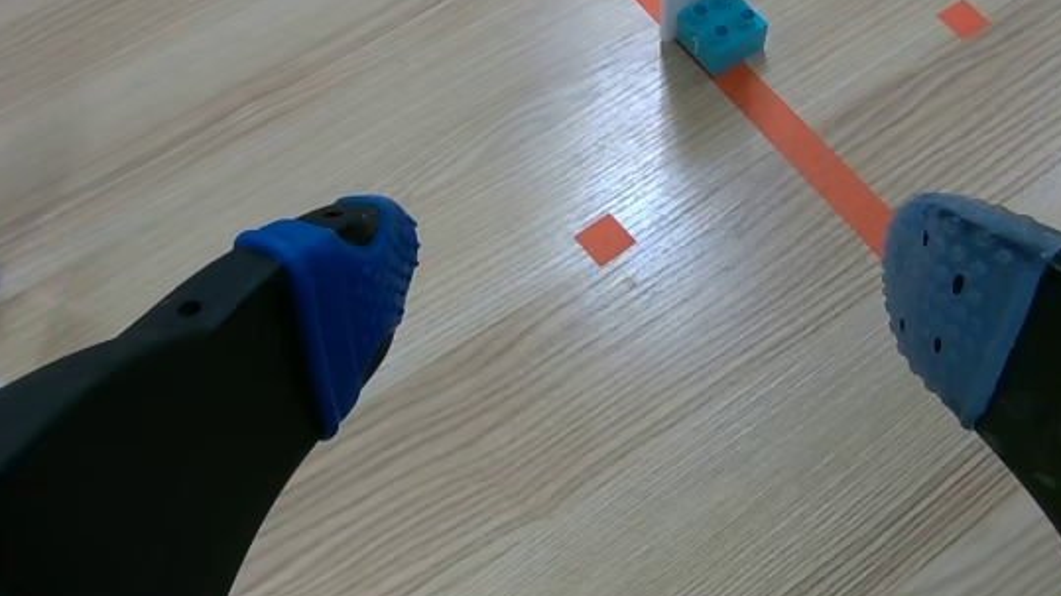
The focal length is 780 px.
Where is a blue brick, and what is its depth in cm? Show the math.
Position in the image: (721, 26)
Endpoints: (693, 2), (747, 56)
Span in pixels = √((747 − 693)² + (56 − 2)²) = 76 px
Actual span ≈ 3.8 cm
Depth = focal length × actual span ÷ span in pixels = 780 × 3.8 ÷ 76 = 39.0 cm
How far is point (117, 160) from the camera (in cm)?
39.3
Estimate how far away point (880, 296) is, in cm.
32.3
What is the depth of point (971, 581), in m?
0.269
